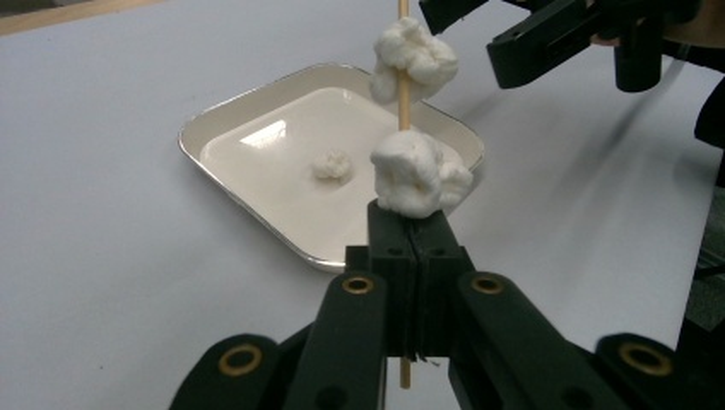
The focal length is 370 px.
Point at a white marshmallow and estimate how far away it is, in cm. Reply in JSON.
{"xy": [424, 181], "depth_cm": 9.1}
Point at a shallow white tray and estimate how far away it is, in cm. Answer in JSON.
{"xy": [255, 140], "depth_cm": 24.6}
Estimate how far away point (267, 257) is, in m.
0.190
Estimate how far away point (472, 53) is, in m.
0.374
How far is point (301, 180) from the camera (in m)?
0.226
